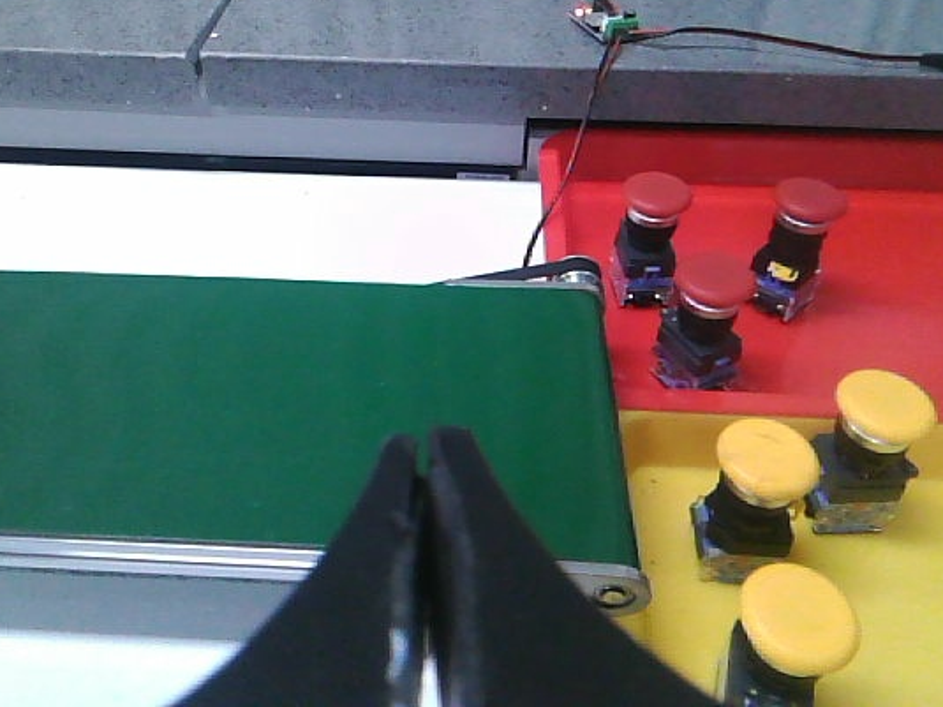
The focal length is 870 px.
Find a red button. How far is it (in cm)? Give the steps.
Pixel: (808, 200)
Endpoints: (776, 201), (846, 201)
Apparent size = 846 - 776 = 70 px
Actual size ≈ 3.6 cm
Distance from the camera = focal length * actual size / apparent size = 870 * 3.6 / 70 = 44.7 cm
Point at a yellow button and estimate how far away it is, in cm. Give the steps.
Pixel: (797, 617)
Endpoints: (751, 642), (844, 596)
Apparent size = sqrt((844 - 751)^2 + (642 - 596)^2) = 104 px
Actual size ≈ 3.6 cm
Distance from the camera = focal length * actual size / apparent size = 870 * 3.6 / 104 = 30.1 cm
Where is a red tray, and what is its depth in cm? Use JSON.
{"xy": [899, 305], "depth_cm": 51.2}
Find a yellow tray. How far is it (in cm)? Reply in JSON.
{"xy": [913, 579], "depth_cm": 38.0}
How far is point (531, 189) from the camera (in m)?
0.61
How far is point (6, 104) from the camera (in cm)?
60.4
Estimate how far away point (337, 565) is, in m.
0.08
